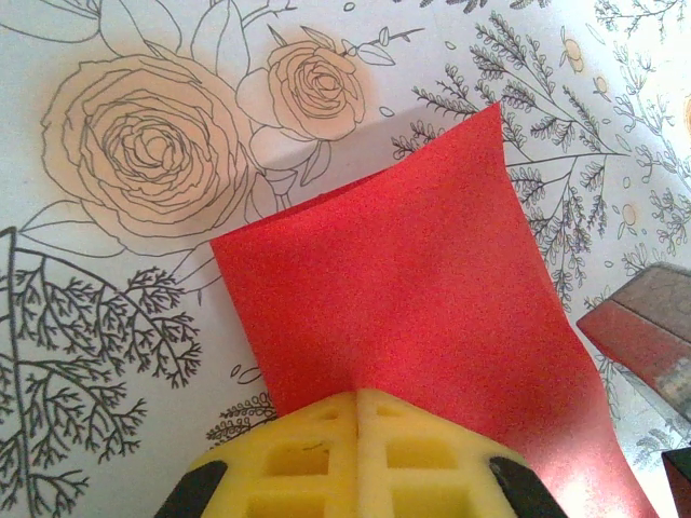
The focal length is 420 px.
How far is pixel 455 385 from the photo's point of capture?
0.366ft

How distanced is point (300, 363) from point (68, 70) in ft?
0.240

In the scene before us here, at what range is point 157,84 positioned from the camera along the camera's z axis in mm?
86

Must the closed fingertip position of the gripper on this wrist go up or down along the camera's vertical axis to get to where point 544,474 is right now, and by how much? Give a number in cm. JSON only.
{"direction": "down", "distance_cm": 2.9}

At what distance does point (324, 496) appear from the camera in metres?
0.057

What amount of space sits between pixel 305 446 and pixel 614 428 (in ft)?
0.418

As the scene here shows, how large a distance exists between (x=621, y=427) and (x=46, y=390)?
17.0 centimetres

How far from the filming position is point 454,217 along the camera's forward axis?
0.116 meters

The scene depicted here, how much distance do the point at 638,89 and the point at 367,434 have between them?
0.204 meters

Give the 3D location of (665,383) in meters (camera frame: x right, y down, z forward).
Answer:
(0.050, 0.019, 0.065)

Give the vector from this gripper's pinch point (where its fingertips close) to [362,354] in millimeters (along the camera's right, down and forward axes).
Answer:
(1, -12, 5)

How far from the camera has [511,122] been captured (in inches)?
5.52

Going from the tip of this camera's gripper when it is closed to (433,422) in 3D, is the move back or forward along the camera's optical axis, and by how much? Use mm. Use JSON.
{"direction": "back", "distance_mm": 19}

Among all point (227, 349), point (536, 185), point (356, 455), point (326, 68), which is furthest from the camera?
point (536, 185)

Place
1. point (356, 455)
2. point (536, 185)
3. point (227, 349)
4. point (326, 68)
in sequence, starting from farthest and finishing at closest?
point (536, 185) → point (326, 68) → point (227, 349) → point (356, 455)

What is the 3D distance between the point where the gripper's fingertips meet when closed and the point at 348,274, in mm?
31

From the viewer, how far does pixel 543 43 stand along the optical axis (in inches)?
6.14

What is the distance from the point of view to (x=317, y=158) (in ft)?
0.334

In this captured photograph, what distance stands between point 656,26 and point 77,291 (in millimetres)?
269

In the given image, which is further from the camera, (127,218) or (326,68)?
(326,68)

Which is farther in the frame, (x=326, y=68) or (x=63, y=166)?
(x=326, y=68)

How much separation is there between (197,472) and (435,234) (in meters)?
0.078

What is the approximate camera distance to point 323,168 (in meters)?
0.102

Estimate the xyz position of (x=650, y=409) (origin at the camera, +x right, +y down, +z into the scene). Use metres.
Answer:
(0.114, 0.057, 0.157)

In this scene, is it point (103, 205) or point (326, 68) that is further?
point (326, 68)

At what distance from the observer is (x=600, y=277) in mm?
153

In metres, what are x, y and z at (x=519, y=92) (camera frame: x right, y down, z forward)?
(0.059, -0.058, 0.145)
